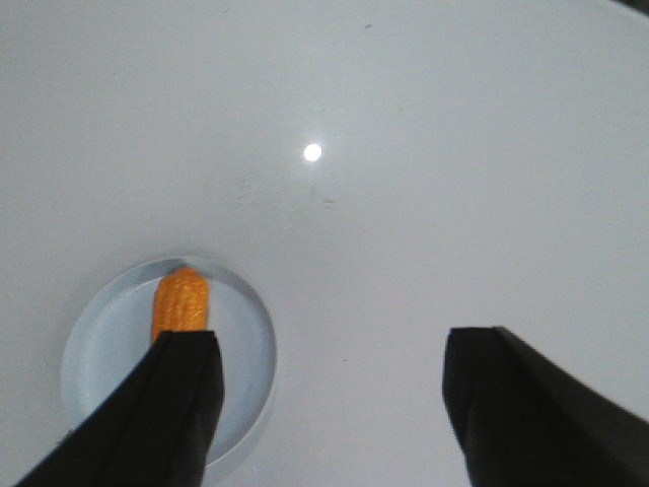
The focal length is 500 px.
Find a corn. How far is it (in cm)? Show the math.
Pixel: (184, 289)
Endpoints: (153, 303), (207, 305)
Span in the image = √((207 − 153)² + (305 − 303)²) = 54 px
Physical span ≈ 4.6 cm
Distance from the camera = focal length × physical span / span in the image = 500 × 4.6 / 54 = 42.6 cm
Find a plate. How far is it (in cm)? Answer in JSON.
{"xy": [109, 340], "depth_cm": 45.5}
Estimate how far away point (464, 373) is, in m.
0.10
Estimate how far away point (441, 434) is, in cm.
44.7
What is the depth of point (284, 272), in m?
0.49
